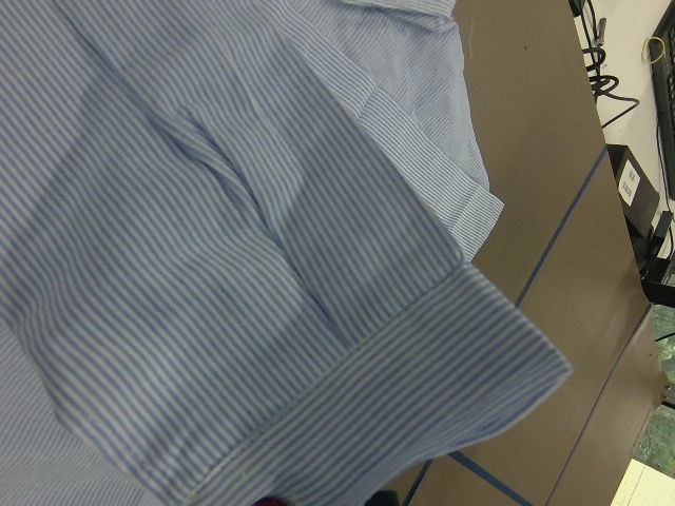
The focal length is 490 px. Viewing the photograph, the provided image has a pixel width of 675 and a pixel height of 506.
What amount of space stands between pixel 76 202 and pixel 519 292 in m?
0.458

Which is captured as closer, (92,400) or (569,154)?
(92,400)

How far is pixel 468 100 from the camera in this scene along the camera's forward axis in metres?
0.397

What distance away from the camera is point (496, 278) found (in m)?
0.492

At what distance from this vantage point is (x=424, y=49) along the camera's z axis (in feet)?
1.128

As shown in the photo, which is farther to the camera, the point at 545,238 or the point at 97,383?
the point at 545,238

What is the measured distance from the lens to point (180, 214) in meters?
0.196

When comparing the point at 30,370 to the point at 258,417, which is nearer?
the point at 258,417

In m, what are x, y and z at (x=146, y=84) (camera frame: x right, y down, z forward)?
(-0.082, -0.073, 0.210)

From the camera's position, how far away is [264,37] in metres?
0.237

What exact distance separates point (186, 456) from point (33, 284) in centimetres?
8.8

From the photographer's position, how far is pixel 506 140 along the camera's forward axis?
1.465 ft

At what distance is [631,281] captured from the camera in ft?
2.551

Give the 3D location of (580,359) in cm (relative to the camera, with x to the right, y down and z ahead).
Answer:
(35.1, 15.1, 70.9)

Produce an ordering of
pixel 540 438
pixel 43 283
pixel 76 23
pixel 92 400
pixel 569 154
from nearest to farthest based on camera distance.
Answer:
1. pixel 92 400
2. pixel 43 283
3. pixel 76 23
4. pixel 569 154
5. pixel 540 438

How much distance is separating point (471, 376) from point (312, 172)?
0.108 meters

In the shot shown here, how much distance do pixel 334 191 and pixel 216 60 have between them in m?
0.084

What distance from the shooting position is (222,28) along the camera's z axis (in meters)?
0.230

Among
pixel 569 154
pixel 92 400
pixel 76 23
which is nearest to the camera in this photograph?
pixel 92 400

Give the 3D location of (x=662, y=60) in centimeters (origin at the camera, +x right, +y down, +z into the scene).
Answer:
(58.7, -35.3, 88.0)

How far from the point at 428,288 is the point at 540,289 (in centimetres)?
43.2

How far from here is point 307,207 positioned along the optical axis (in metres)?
0.208

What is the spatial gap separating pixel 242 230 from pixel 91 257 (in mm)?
57
